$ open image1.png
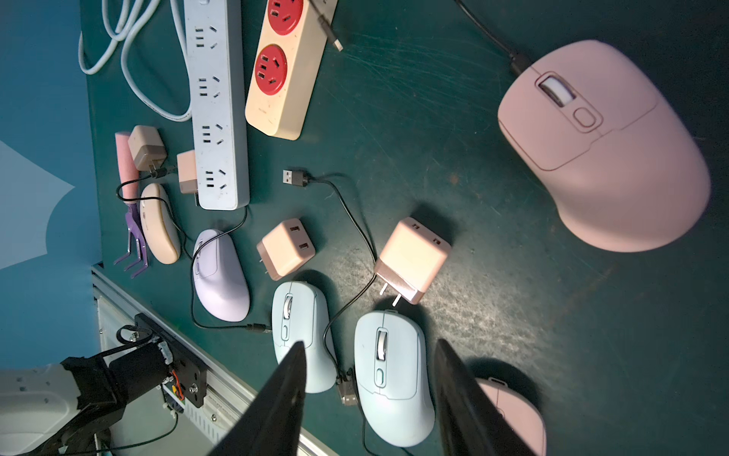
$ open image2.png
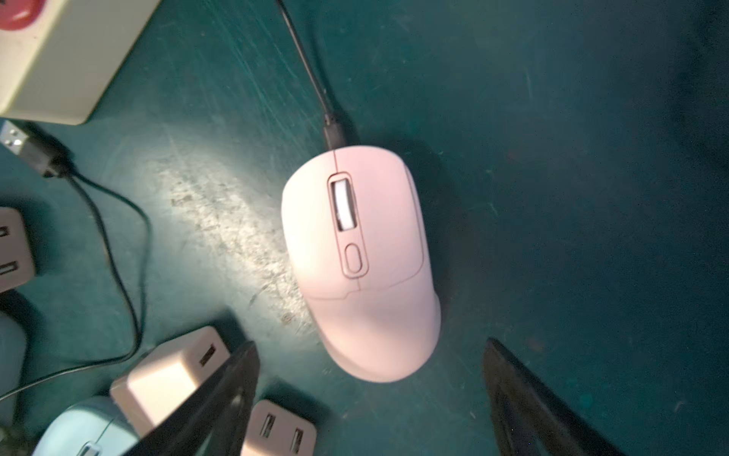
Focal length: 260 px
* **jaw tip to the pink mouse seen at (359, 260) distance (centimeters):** 3.6
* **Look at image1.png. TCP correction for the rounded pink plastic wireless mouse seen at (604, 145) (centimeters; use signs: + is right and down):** (11.0, -6.0)
